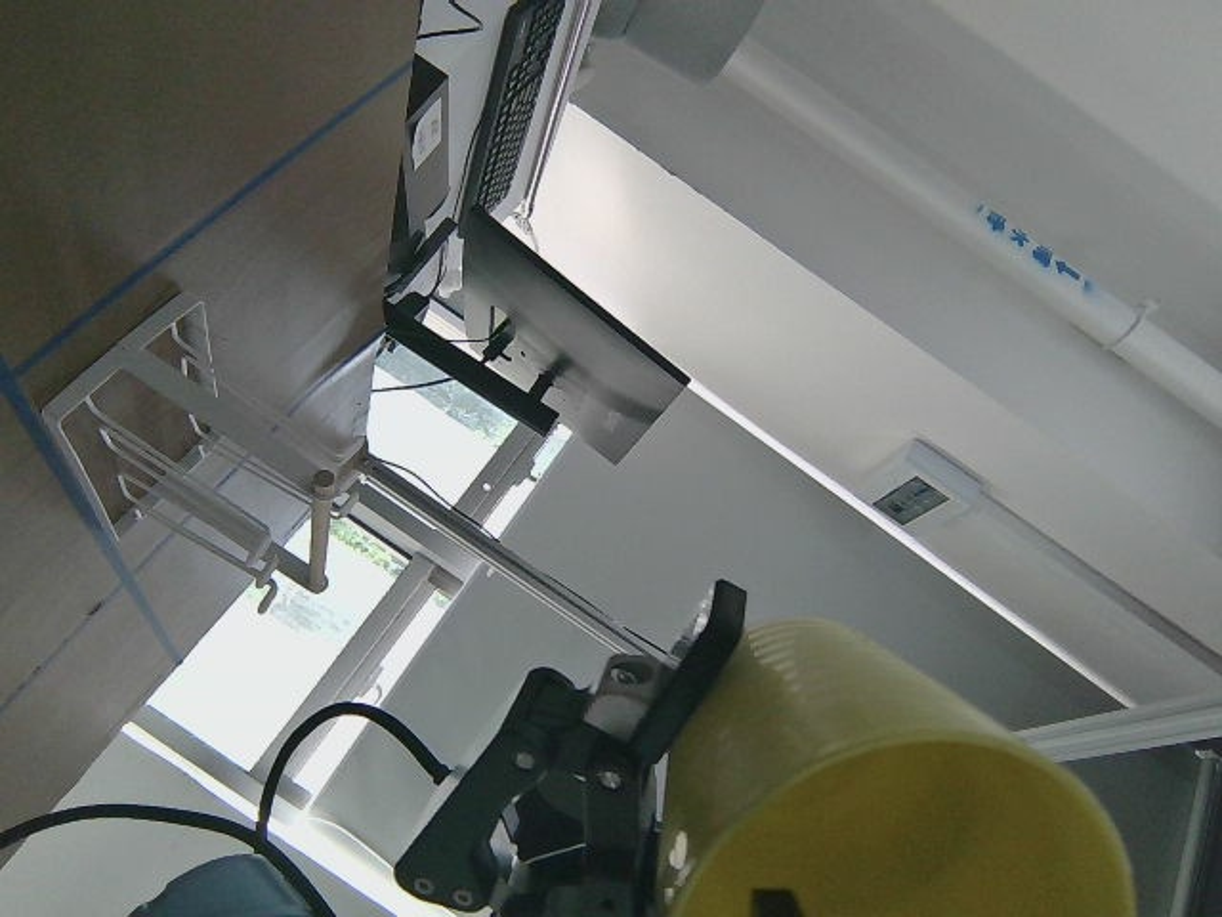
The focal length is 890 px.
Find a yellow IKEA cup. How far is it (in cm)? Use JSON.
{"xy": [812, 746], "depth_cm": 17.7}
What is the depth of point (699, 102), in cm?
237.3
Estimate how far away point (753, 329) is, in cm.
262.3
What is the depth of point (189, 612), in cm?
111.0
